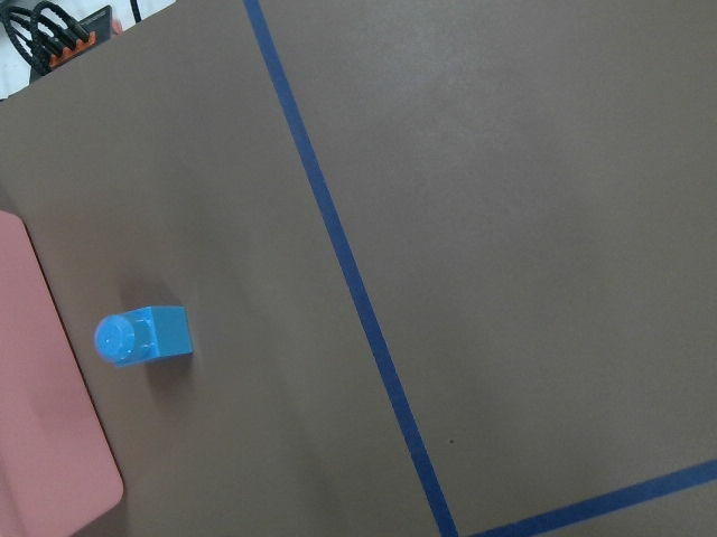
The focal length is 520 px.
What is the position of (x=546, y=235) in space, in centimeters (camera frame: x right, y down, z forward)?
(10.8, -1.8, 30.1)

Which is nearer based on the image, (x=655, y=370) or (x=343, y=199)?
(x=655, y=370)

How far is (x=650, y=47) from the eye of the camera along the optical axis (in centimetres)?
29.7

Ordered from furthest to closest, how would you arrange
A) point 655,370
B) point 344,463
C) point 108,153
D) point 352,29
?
1. point 108,153
2. point 352,29
3. point 344,463
4. point 655,370

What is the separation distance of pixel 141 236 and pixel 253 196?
87 millimetres

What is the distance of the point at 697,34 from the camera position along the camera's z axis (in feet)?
0.958

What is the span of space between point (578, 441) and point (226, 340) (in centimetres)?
22.1

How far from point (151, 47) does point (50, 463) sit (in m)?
0.284

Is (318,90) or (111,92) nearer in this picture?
(318,90)

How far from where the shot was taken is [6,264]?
0.343 m

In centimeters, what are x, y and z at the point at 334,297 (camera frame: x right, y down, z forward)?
(-1.6, 1.9, 32.6)

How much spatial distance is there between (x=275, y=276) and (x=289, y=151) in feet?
0.273

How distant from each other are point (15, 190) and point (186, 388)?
0.205m

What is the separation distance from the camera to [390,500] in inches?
12.14

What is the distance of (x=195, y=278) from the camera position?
0.349 metres

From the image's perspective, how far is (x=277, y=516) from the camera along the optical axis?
1.059ft

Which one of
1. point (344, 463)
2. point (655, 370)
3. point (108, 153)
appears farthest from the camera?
point (108, 153)

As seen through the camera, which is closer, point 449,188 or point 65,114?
point 449,188

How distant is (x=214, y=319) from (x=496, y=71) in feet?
0.783

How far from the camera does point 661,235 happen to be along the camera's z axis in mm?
288

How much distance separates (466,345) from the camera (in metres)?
0.306

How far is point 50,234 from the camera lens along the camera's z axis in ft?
1.240

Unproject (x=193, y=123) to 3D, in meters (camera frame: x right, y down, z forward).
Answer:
(-0.116, -0.099, 0.359)
